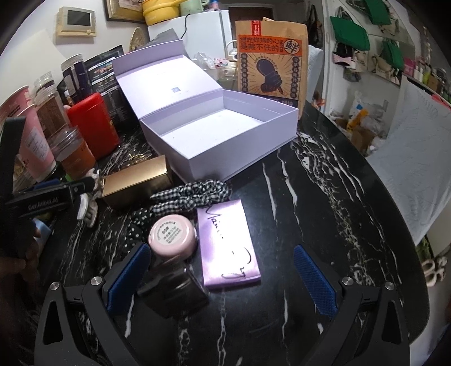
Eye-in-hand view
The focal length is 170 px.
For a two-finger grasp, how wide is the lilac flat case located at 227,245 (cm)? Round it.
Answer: 5 cm.
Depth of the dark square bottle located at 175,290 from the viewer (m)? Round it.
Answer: 0.11 m.
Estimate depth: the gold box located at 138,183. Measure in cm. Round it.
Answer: 20 cm.
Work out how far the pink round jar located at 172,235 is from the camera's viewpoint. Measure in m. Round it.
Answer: 0.16 m.
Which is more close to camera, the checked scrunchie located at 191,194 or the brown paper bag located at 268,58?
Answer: The checked scrunchie.
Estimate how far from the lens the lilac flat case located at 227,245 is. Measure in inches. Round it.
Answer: 6 in.
